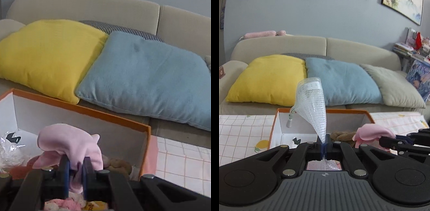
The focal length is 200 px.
Q: So how far away from us is the open orange box @ (146, 136) in this picture?
A: 34.9 centimetres
Q: At what distance from the camera does point (40, 127) appear?
A: 44.2 centimetres
Q: Depth of the pink soft cloth @ (70, 144) from the viewer?
A: 13.8 centimetres
Q: Between the open orange box @ (146, 136) and the pink soft cloth @ (70, 144), what's the distance?
A: 23.3 centimetres
Q: Would you say point (18, 35) lies more than 40 centimetres from where the camera is?
A: Yes
